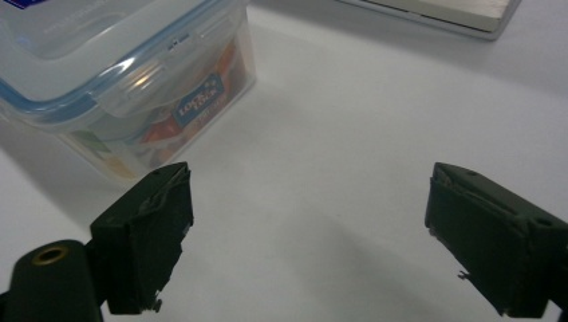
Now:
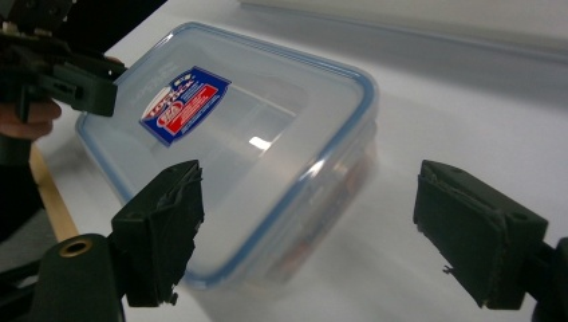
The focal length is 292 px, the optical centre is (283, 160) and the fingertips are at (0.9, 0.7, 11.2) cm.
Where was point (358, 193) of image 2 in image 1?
[235, 97]
